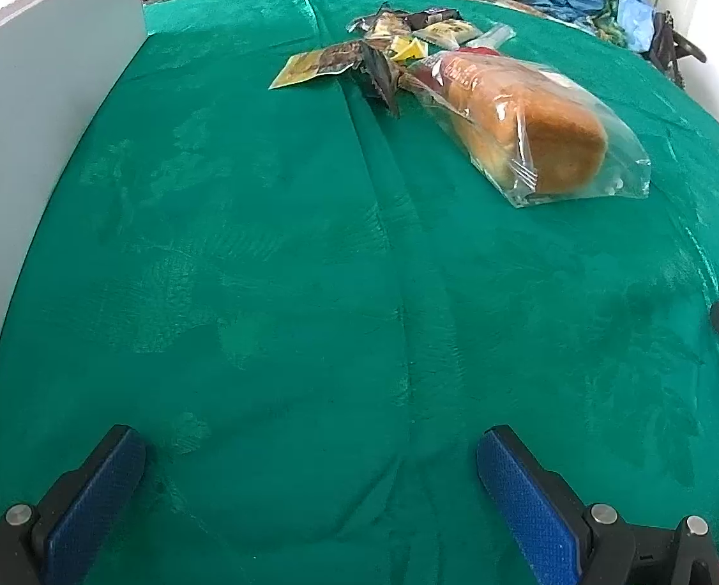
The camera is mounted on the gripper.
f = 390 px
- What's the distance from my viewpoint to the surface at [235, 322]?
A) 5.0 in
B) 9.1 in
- A)
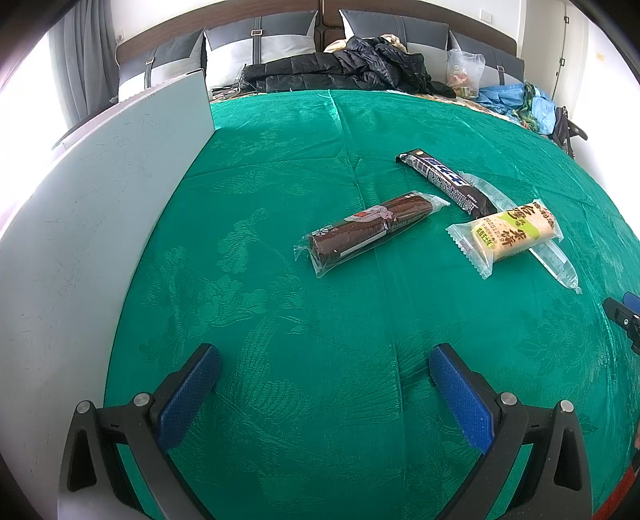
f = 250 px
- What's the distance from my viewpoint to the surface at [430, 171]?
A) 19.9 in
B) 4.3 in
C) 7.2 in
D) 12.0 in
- C)
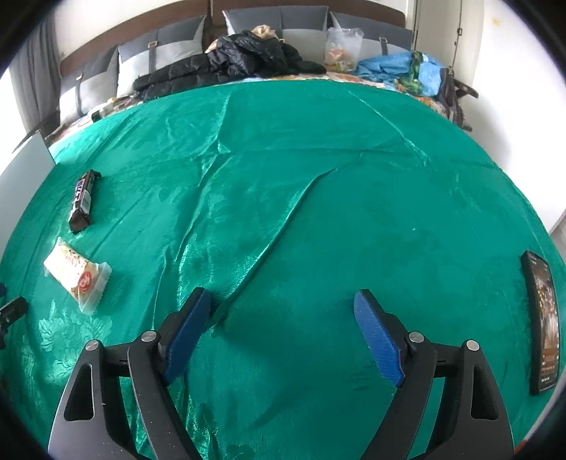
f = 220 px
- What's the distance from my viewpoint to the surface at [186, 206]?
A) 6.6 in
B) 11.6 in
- A)
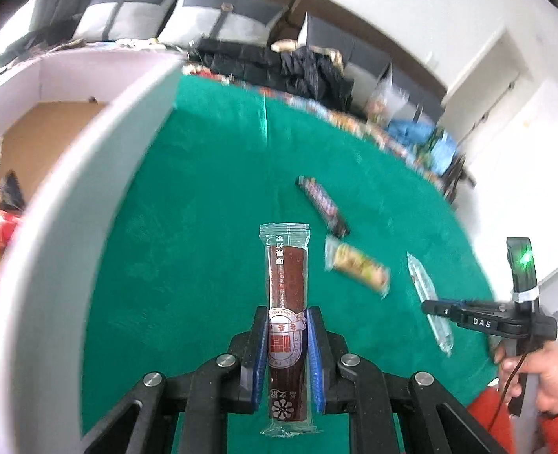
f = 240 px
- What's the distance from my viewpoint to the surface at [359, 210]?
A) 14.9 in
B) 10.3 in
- A)
